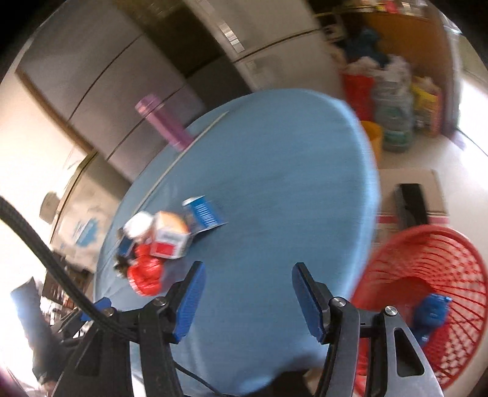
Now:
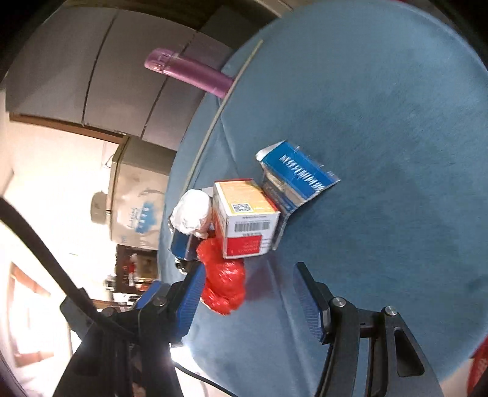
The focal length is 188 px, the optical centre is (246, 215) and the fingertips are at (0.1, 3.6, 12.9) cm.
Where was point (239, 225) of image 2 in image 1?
[165, 235]
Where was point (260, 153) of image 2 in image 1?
[188, 200]
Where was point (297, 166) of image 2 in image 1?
[206, 211]
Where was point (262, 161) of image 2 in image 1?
[186, 204]
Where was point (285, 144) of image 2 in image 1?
[204, 198]
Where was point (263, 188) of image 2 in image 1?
[184, 219]
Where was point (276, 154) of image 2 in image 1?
[195, 202]
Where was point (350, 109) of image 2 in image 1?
[249, 182]
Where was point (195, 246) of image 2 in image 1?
[135, 248]
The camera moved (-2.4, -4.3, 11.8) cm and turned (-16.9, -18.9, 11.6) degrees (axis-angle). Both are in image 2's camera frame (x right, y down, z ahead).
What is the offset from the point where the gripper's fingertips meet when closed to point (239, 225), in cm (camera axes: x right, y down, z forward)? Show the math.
Same point in image 1: (165, 235)
Lens distortion: too large to triangulate
Estimated depth ≈ 15.2 cm
Right of the camera = (x - centre x) × depth / focal length = (239 - 246) × 15.2 / 188 = -0.6 cm
Down from the camera = (y - centre y) × depth / focal length = (225 - 215) × 15.2 / 188 = 0.8 cm
From the fingertips = (right, down, depth) - fingertips = (-0.6, 0.8, 15.2) - (0.1, 3.6, 12.9) = (-0.7, -2.8, 2.3) cm
Would closing now pinch that exact spot? no
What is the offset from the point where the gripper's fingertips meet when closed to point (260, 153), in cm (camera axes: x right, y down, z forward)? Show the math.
Same point in image 1: (188, 200)
Lens distortion: too large to triangulate
Estimated depth ≈ 18.3 cm
Right of the camera ≈ 1.4 cm
Down from the camera ≈ -6.2 cm
From the fingertips = (right, down, depth) - fingertips = (1.4, -6.2, 18.3) - (0.1, 3.6, 12.9) = (1.3, -9.8, 5.4) cm
Would closing now pinch that exact spot? no
